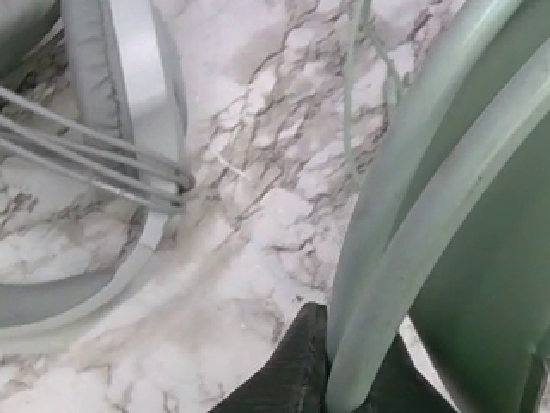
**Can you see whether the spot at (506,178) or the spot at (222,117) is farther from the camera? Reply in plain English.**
The spot at (222,117) is deeper.

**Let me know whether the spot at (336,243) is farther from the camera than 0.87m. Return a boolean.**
false

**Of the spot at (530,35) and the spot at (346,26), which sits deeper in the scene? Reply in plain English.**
It would be the spot at (346,26).

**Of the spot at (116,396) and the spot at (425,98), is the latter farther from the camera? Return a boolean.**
false

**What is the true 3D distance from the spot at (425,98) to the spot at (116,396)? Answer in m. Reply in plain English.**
My estimate is 0.376m.

